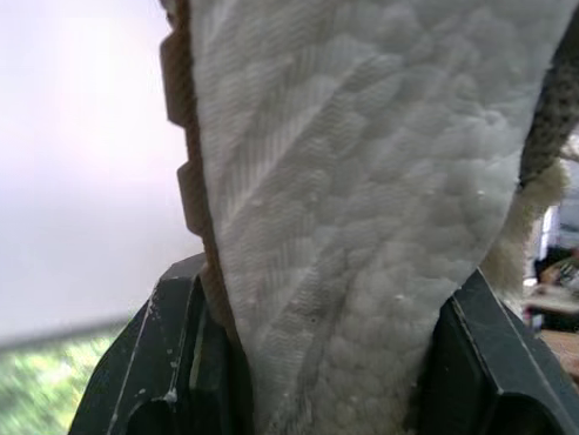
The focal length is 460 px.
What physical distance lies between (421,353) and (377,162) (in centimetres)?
2.8

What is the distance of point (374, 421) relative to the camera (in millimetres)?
69

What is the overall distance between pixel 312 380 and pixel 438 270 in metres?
0.02

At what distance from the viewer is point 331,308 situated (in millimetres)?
63

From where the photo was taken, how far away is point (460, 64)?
5.7cm

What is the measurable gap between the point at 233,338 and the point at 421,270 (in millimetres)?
27

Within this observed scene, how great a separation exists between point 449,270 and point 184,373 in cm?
3.8

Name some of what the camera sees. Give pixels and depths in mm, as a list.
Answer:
- raised large shoe (354,176): 58 mm

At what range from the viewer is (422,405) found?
71 mm

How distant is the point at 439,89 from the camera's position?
0.188ft

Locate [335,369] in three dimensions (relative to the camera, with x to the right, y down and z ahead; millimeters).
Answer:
(6, 21, 65)

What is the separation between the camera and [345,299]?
6.3 cm

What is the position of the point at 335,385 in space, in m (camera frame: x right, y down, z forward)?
(0.007, 0.024, 0.066)

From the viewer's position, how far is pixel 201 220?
0.06m

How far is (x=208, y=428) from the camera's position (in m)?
0.06
